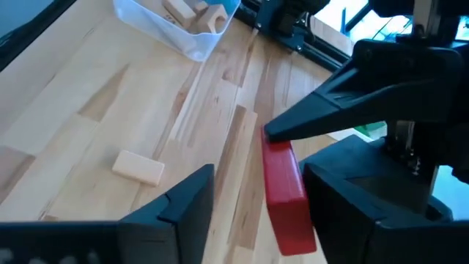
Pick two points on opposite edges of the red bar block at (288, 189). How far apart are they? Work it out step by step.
Actual size ≈ 1.4 cm
Opposite edges: (266, 193), (303, 187)
Size in pixels = √((303 − 266)² + (193 − 187)²) = 37 px
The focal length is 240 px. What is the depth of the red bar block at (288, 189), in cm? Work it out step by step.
Distance from the camera = focal length × actual size ÷ size in pixels = 240 × 1.4 ÷ 37 = 9.1 cm
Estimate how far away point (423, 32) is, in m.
0.110
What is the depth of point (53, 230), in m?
0.035
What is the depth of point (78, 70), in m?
0.350
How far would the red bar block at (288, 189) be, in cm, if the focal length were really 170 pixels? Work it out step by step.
Distance from the camera = focal length × actual size ÷ size in pixels = 170 × 1.4 ÷ 37 = 6.4 cm
